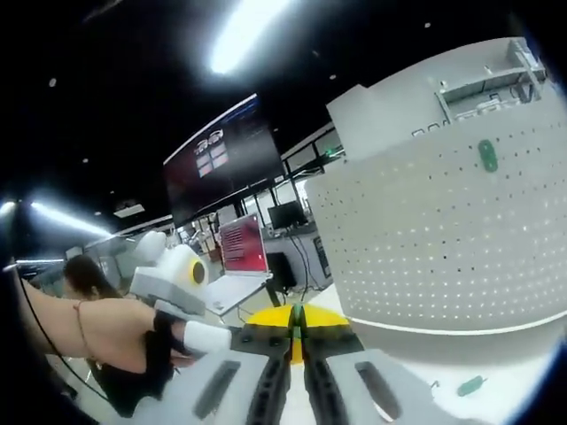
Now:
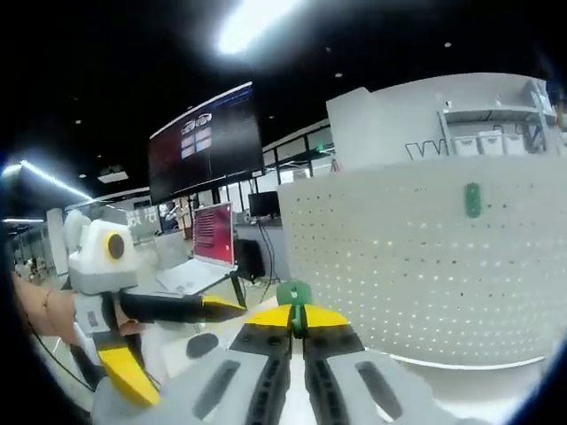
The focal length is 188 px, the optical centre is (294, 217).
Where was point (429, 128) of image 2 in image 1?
[430, 112]
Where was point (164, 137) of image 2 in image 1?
[178, 160]
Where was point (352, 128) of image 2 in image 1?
[356, 126]
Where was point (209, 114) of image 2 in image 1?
[220, 131]
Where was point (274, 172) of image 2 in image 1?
[288, 183]
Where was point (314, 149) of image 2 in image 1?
[323, 154]
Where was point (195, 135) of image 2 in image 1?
[210, 152]
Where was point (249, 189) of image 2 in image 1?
[269, 202]
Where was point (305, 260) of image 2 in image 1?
[340, 251]
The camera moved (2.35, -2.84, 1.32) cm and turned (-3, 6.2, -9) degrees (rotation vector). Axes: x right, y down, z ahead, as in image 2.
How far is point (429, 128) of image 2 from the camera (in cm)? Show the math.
In image 1: (430, 112)
Lens distortion: too large to triangulate
Estimated depth ≈ 185.7 cm
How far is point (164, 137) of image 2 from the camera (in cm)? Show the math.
In image 1: (178, 160)
Lens distortion: too large to triangulate
Estimated depth ≈ 63.5 cm
